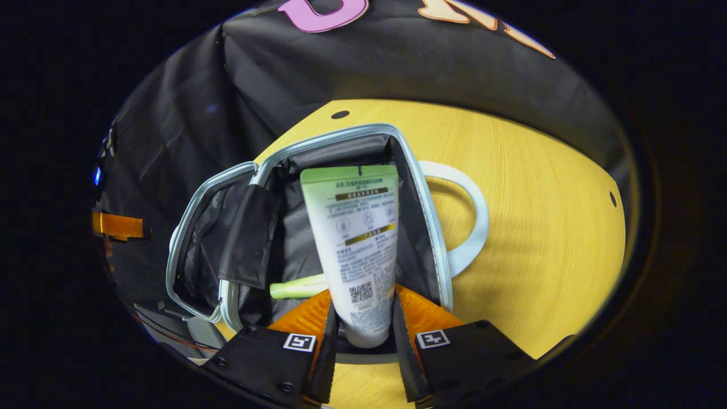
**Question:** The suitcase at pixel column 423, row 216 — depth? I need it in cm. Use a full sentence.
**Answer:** Seen from the camera, the suitcase at pixel column 423, row 216 lies at a depth of 16.9cm.

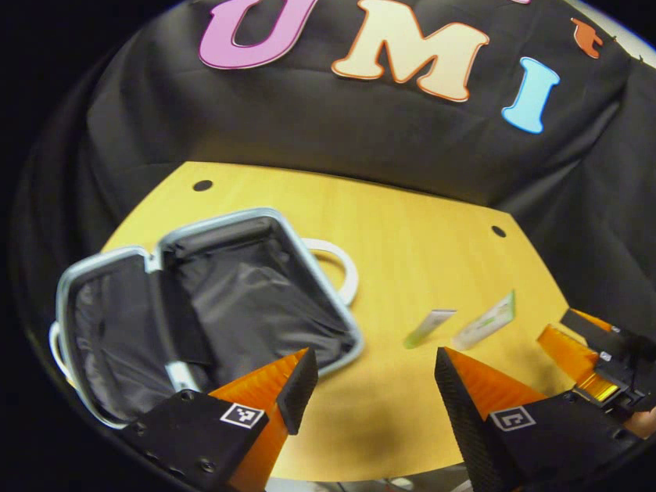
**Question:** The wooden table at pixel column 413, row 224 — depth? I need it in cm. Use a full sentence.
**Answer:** Seen from the camera, the wooden table at pixel column 413, row 224 lies at a depth of 57.2cm.

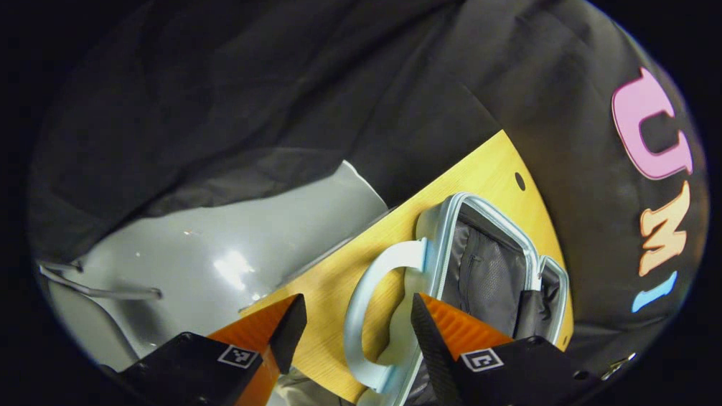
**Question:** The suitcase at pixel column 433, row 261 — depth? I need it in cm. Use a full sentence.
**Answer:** Seen from the camera, the suitcase at pixel column 433, row 261 lies at a depth of 16.2cm.

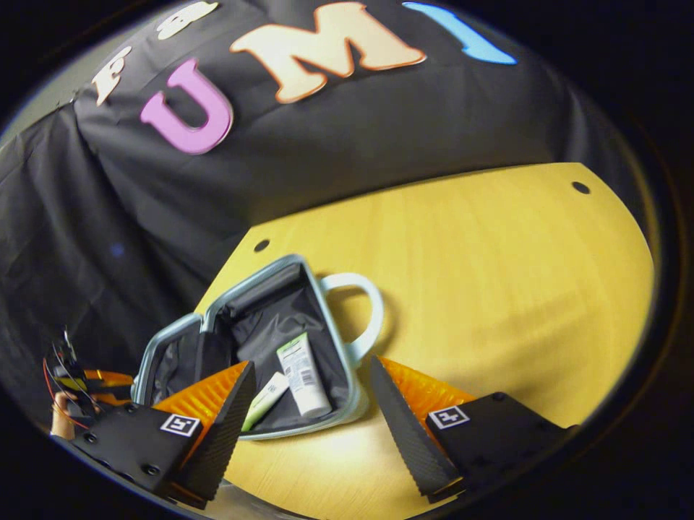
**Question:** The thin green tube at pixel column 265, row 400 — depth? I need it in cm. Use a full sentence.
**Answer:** Seen from the camera, the thin green tube at pixel column 265, row 400 lies at a depth of 24.3cm.

